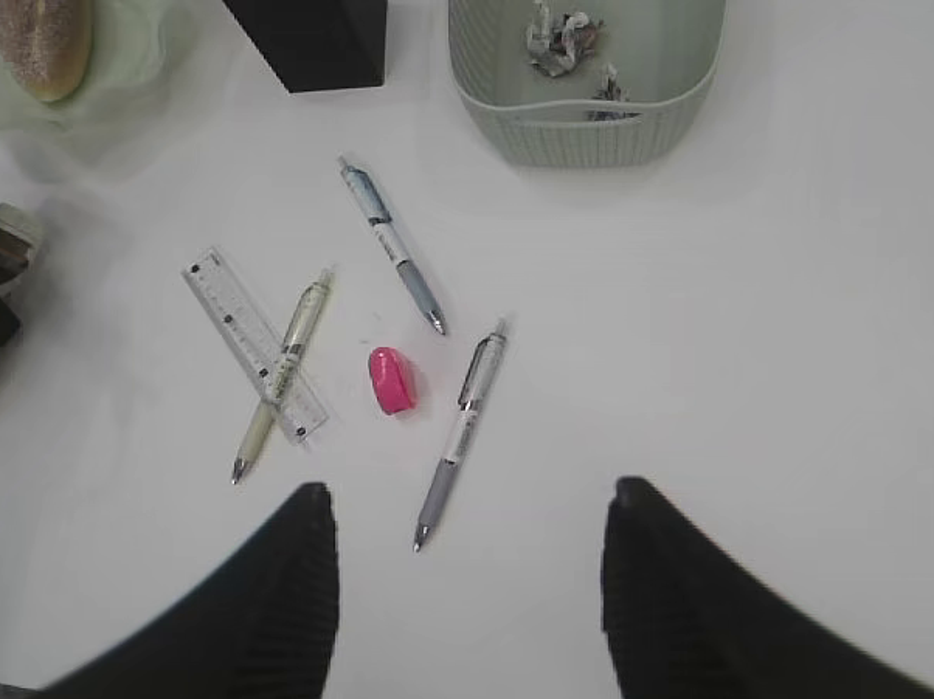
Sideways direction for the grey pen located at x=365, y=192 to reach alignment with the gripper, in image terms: right.
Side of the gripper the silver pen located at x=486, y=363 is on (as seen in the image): right
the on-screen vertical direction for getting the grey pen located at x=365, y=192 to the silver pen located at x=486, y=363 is down
